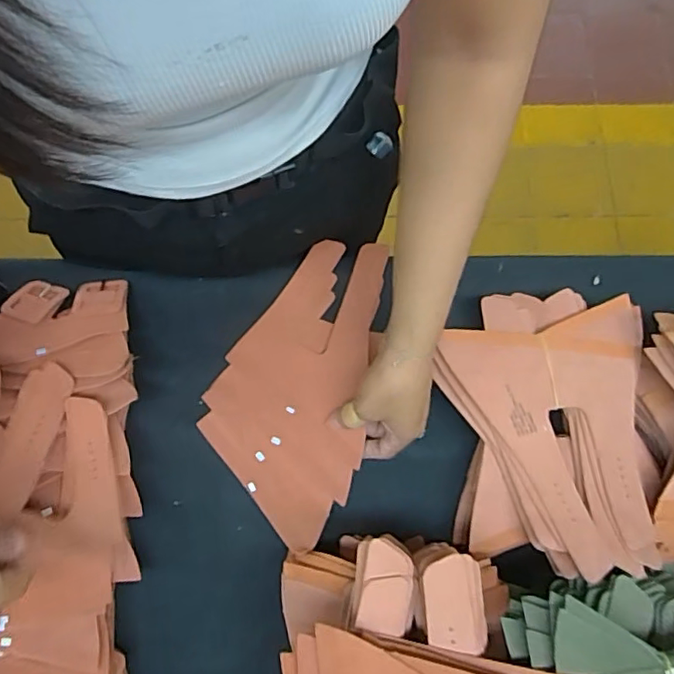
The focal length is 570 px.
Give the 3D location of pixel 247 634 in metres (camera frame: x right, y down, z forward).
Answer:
(-0.076, 0.249, 0.485)

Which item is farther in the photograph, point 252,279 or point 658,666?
point 252,279

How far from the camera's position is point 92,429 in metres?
0.451

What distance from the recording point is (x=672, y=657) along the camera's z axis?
0.369m

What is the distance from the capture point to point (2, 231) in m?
1.386

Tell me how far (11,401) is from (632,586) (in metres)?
0.485

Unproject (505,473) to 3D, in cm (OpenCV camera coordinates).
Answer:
(13.6, 11.0, 48.1)

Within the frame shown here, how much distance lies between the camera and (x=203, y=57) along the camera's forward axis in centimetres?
21.5

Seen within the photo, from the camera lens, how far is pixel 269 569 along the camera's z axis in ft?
1.627

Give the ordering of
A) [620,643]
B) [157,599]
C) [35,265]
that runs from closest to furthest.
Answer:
[620,643], [157,599], [35,265]

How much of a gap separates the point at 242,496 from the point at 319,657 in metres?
0.190

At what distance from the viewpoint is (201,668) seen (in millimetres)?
480

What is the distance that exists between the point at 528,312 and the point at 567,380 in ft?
0.225

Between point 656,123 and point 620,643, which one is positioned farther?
point 656,123

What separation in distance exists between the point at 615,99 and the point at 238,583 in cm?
153.9

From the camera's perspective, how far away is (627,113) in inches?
58.49

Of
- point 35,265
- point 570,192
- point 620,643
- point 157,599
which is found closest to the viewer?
point 620,643

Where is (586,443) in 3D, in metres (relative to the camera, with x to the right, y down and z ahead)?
(0.201, 0.086, 0.483)

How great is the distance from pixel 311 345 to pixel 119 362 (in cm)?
17.5

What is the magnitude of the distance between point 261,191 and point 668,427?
38.6 cm

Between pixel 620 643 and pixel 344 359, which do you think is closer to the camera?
pixel 620 643

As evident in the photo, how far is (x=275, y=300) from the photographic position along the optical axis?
1.838 feet

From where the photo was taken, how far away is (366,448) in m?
0.512
